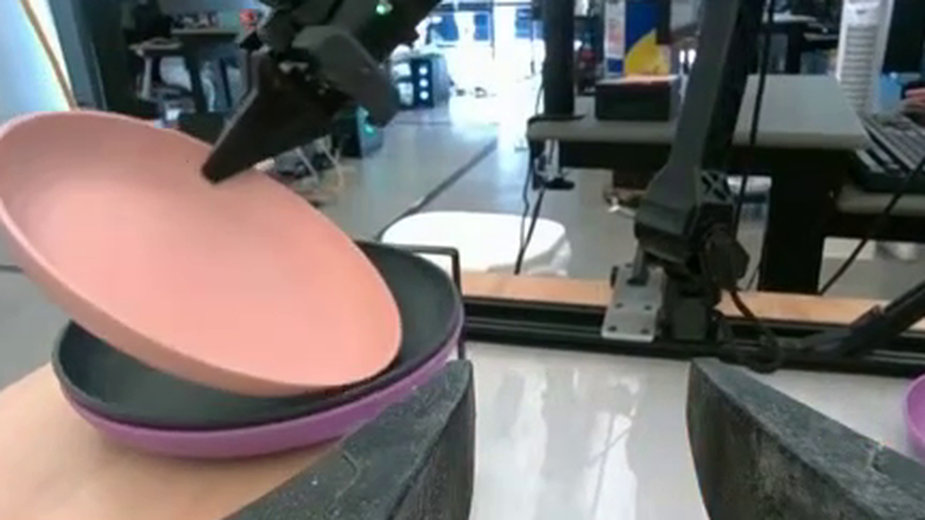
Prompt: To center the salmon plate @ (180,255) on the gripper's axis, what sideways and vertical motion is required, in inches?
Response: left by 7.1 in and down by 2.0 in

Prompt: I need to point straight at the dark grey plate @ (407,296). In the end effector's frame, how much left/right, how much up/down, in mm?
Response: left by 72 mm and down by 83 mm

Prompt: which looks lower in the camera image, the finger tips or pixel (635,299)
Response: the finger tips

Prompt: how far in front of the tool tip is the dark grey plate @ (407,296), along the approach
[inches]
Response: roughly 10.2 in

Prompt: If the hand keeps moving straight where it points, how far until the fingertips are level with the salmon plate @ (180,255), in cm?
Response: roughly 23.1 cm

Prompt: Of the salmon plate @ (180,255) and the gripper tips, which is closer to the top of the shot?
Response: the salmon plate @ (180,255)

